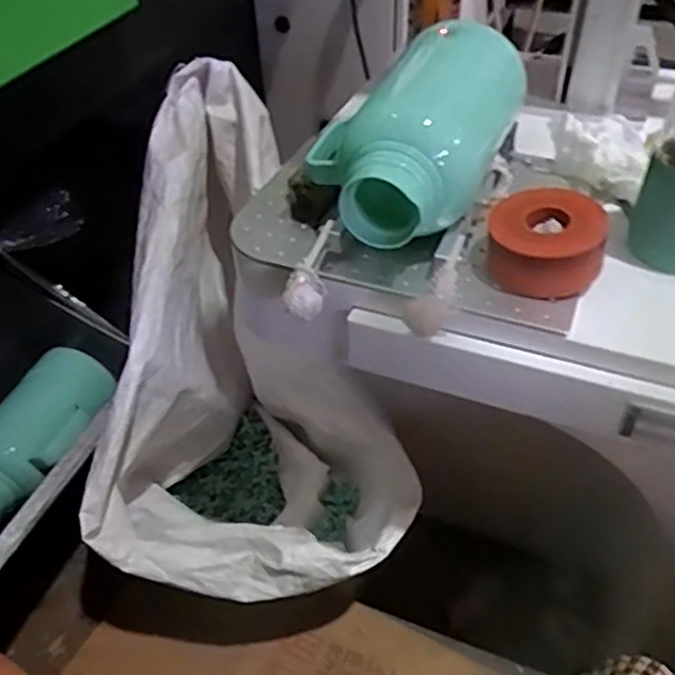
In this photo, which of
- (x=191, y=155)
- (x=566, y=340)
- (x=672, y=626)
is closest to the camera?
(x=566, y=340)

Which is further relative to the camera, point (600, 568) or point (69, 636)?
point (600, 568)

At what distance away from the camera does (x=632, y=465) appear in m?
0.613

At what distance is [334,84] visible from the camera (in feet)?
5.417

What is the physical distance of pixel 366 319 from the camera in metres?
0.637

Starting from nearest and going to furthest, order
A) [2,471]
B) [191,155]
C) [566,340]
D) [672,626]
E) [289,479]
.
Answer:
[566,340]
[672,626]
[2,471]
[191,155]
[289,479]

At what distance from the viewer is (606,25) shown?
0.785 m

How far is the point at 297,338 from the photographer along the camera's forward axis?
0.708 m

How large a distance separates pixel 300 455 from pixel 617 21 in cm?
76.1

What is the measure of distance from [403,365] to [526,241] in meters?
0.179

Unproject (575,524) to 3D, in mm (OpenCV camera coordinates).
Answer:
(367, 290, 1066)

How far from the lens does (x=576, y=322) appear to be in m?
0.576

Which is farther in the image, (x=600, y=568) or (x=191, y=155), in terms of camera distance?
(x=600, y=568)

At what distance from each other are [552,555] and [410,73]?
804 mm

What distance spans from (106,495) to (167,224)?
367 mm

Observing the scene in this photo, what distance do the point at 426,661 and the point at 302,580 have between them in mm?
237

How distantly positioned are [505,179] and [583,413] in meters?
0.254

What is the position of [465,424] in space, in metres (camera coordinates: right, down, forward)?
(0.169, 0.115, 0.911)

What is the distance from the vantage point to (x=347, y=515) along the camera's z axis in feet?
3.430

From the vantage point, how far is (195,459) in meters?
1.144

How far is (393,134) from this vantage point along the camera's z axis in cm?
58.5

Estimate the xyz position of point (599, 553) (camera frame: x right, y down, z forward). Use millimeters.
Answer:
(425, 351, 1119)

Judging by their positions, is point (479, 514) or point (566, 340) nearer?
point (566, 340)
